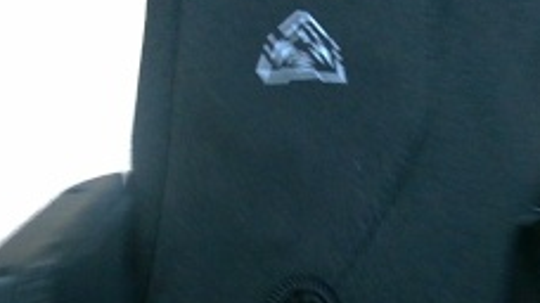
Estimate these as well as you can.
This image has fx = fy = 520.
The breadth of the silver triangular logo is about 18 mm.
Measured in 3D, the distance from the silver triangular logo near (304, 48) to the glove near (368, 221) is 46 mm.
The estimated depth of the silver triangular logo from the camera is 127 mm.
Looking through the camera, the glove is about 119 mm away.
